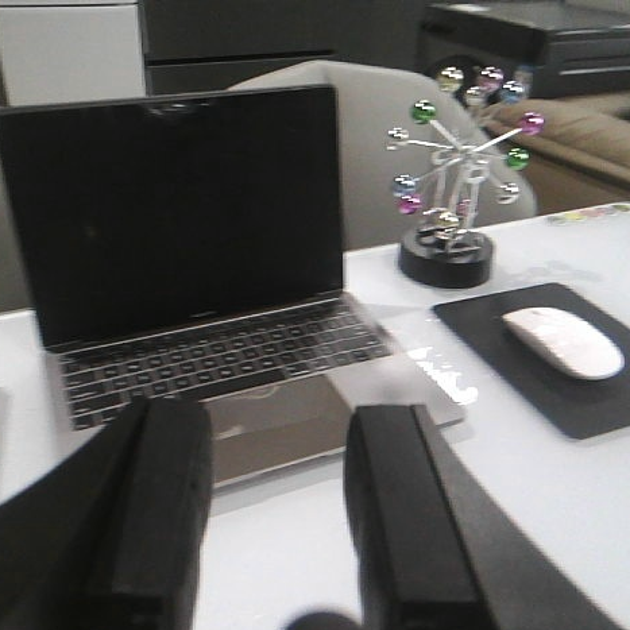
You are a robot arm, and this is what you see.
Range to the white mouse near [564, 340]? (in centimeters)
Around 58.4 cm

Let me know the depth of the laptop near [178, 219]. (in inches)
Around 23.4 in

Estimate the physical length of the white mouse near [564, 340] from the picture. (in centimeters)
Around 10.1 cm

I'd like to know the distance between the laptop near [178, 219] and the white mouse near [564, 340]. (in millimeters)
Around 358 mm

